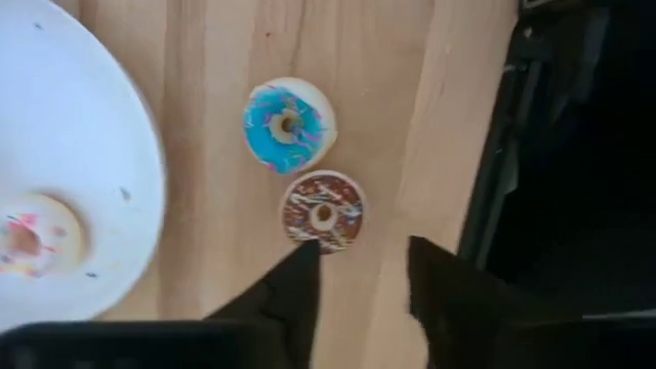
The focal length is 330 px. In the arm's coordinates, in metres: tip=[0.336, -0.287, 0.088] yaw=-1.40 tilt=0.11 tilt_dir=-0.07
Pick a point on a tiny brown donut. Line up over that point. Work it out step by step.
Tiny brown donut: at (323, 211)
Where the gripper would land: (346, 192)
Gap right in the image ≈ -0.012 m
Gap up in the image ≈ -0.013 m
Image right, in the arm's axes = (cos(yaw), sin(yaw)) = (cos(-1.40), sin(-1.40)) = (0.170, -0.985)
Image up, in the arm's axes = (-sin(yaw), cos(yaw)) = (0.985, 0.170)
Move = gap right × image right + gap up × image up = -0.012 × (0.170, -0.985) + (-0.013) × (0.985, 0.170) = (-0.015, 0.010) m
Target = tip + move = (0.336, -0.287) + (-0.015, 0.010) = (0.321, -0.277) m
Distance to move = √((-0.015)² + 0.010²) = 0.018 m
Lined up before the move (within 0.02 m)? 0.018 < 0.02, so yes
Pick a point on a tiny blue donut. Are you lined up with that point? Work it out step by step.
Tiny blue donut: at (289, 124)
Where the gripper would land: (346, 192)
Gap right in the image ≈ -0.029 m
Gap up in the image ≈ 0.036 m
Image right, in the arm's axes = (cos(yaw), sin(yaw)) = (cos(-1.40), sin(-1.40)) = (0.170, -0.985)
Image up, in the arm's axes = (-sin(yaw), cos(yaw)) = (0.985, 0.170)
Move = gap right × image right + gap up × image up = -0.029 × (0.170, -0.985) + 0.036 × (0.985, 0.170) = (0.031, 0.035) m
Target = tip + move = (0.336, -0.287) + (0.031, 0.035) = (0.367, -0.252) m
Distance to move = √(0.031² + 0.035²) = 0.047 m
Lined up (within 0.02 m)? 0.047 ≥ 0.02, so no
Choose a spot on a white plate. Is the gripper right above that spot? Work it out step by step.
White plate: at (92, 122)
Where the gripper would land: (346, 192)
Gap right in the image ≈ -0.141 m
Gap up in the image ≈ 0.037 m
Image right, in the arm's axes = (cos(yaw), sin(yaw)) = (cos(-1.40), sin(-1.40)) = (0.170, -0.985)
Image up, in the arm's axes = (-sin(yaw), cos(yaw)) = (0.985, 0.170)
Move = gap right × image right + gap up × image up = -0.141 × (0.170, -0.985) + 0.037 × (0.985, 0.170) = (0.012, 0.145) m
Target = tip + move = (0.336, -0.287) + (0.012, 0.145) = (0.348, -0.142) m
Distance to move = √(0.012² + 0.145²) = 0.145 m
Lined up (within 0.02 m)? 0.145 ≥ 0.02, so no
